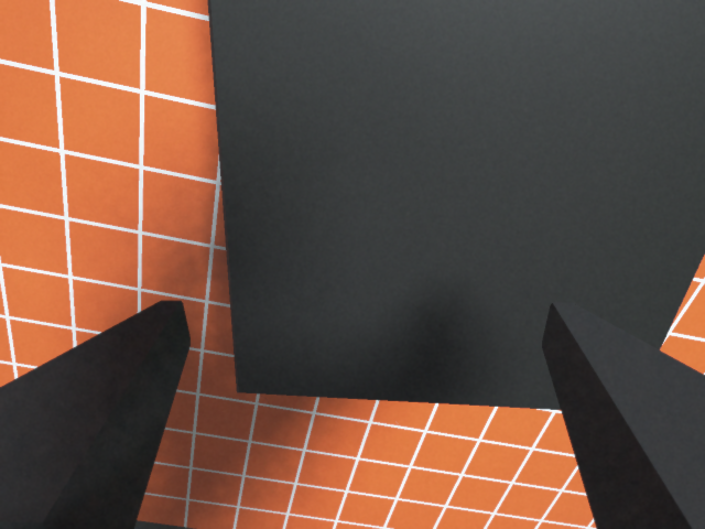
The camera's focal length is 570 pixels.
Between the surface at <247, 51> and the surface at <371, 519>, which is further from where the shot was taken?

The surface at <371, 519>.

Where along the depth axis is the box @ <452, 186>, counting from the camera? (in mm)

About 133 millimetres.

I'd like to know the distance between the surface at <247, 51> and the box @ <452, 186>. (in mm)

About 54 millimetres.

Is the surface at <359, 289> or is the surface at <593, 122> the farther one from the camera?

The surface at <359, 289>.

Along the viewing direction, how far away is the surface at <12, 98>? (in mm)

About 171 millimetres.

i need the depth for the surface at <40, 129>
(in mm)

About 176 millimetres.

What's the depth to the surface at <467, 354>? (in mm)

About 161 millimetres.

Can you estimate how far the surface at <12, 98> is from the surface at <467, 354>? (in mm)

About 155 millimetres.

